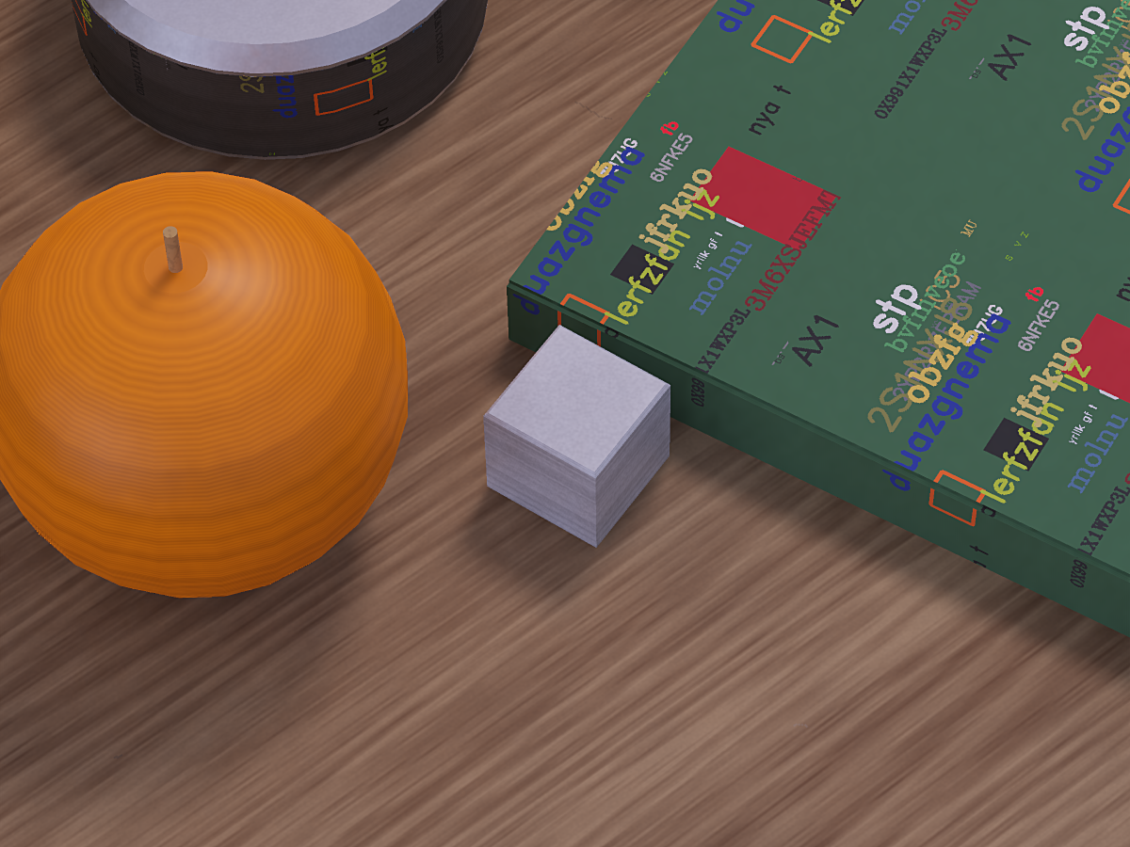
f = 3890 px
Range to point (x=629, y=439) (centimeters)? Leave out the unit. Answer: 71.4
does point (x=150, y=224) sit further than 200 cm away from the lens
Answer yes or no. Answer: No
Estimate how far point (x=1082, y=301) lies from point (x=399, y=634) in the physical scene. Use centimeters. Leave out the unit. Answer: 14.4
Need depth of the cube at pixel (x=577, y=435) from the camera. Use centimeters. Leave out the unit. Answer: 71.3
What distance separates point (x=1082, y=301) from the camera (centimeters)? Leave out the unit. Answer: 73.6
